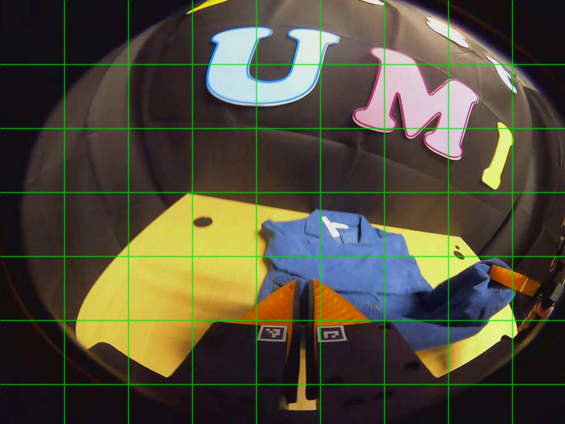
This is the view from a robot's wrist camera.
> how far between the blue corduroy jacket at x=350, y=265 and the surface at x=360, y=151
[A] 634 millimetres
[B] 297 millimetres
B
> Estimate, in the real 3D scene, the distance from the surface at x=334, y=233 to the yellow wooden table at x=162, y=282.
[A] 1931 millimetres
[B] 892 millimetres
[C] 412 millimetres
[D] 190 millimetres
C
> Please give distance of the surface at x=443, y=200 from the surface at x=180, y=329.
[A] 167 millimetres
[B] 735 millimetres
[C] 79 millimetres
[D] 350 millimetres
B
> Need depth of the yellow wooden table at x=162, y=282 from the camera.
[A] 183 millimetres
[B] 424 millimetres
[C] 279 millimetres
C
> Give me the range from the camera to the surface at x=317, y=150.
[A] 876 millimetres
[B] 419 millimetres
B
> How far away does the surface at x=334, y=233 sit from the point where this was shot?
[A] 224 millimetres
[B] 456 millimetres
B
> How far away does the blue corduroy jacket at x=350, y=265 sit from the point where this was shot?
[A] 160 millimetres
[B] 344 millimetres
B
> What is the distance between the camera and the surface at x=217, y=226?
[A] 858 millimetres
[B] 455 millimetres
B
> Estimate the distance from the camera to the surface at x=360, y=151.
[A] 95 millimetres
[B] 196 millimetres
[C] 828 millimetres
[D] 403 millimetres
D
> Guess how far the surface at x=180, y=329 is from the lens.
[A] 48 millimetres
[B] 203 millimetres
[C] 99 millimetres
B
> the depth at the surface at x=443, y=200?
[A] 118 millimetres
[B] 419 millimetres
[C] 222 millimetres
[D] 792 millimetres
B
